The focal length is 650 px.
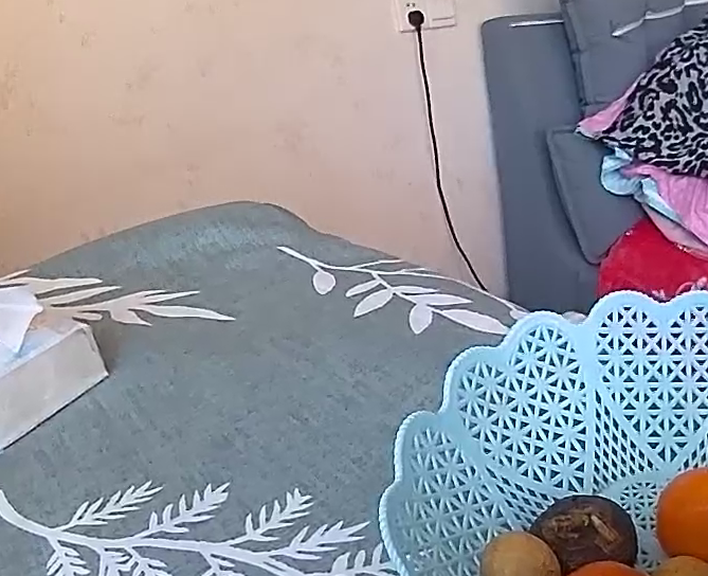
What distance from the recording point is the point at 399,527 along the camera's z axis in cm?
19.4

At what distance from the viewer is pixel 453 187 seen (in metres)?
1.589

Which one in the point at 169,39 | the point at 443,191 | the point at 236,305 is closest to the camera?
the point at 236,305

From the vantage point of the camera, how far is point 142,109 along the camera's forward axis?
1.139 metres

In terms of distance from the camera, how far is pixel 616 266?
1413mm

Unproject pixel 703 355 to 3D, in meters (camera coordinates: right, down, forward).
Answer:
(0.154, 0.023, 0.258)

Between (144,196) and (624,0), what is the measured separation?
1211 millimetres

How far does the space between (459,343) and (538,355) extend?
0.318 ft

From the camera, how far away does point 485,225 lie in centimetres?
167.3

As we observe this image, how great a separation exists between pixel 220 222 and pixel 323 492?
13.64 inches

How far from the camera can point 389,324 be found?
39.8 centimetres

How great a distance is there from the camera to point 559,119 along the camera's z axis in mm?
1522

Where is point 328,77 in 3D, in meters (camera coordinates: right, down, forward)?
(-0.048, -0.450, 1.339)

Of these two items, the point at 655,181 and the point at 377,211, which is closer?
the point at 655,181

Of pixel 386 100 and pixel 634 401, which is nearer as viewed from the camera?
pixel 634 401

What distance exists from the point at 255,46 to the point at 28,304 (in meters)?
1.005

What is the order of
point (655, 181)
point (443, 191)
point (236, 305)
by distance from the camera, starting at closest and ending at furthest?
point (236, 305), point (655, 181), point (443, 191)

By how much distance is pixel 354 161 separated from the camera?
141.9 centimetres

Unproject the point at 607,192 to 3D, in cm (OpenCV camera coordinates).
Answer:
(58.2, -24.1, 142.5)

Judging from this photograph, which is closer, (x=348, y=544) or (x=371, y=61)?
(x=348, y=544)

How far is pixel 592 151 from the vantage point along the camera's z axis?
141.8 centimetres

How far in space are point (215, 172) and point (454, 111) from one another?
618mm

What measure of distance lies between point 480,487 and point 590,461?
55 millimetres
